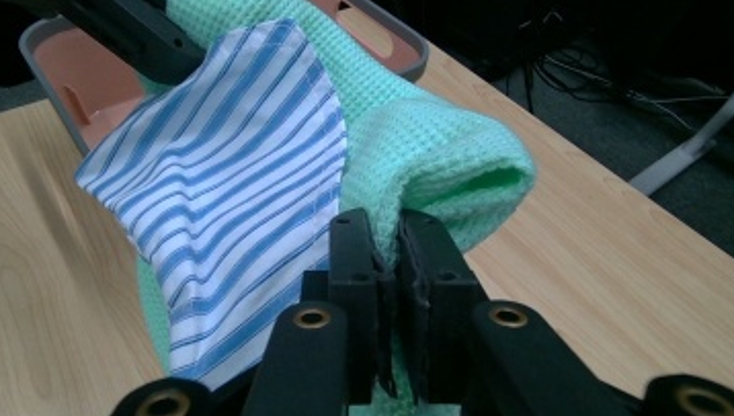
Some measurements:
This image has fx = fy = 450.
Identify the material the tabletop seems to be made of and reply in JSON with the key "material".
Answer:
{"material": "wood or wood-effect laminate"}
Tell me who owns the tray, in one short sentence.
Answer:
I can't tell who owns the tray from the photo.
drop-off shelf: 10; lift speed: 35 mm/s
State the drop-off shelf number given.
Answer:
Shelf 10
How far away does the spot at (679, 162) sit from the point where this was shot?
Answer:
149.6 cm
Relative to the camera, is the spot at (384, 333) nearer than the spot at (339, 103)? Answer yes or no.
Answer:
yes
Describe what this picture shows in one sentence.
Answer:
Black gripper jaws hold a mint-green textured fabric item with a blue-and-white striped section above a light wooden table, with a pink and grey tray behind it.
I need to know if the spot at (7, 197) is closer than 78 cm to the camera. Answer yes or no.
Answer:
yes
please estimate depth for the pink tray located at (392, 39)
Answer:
39.8 cm
